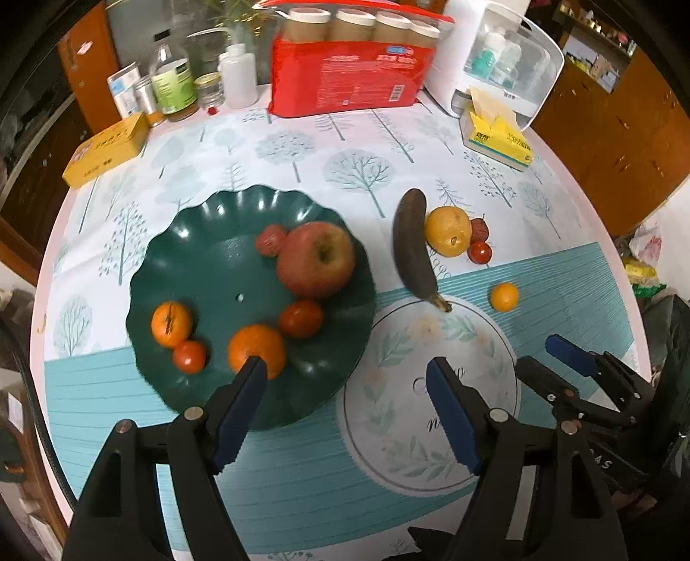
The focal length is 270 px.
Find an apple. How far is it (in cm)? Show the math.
Position in the image: (315, 266)
Edges: (302, 297), (331, 224)
Size in pixels = √((331 - 302)² + (297 - 224)²) = 79 px
Physical size ≈ 6.4 cm
Depth = focal length · physical size / size in pixels = 270 · 6.4 / 79 = 21.9 cm
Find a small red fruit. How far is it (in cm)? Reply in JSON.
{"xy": [480, 254], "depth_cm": 27.3}
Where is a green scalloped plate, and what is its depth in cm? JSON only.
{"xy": [205, 262], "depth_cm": 24.7}
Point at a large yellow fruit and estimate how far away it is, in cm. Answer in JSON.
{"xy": [446, 226], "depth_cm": 25.0}
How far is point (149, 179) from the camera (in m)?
0.291
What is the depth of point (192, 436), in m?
0.062
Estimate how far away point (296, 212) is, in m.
0.267
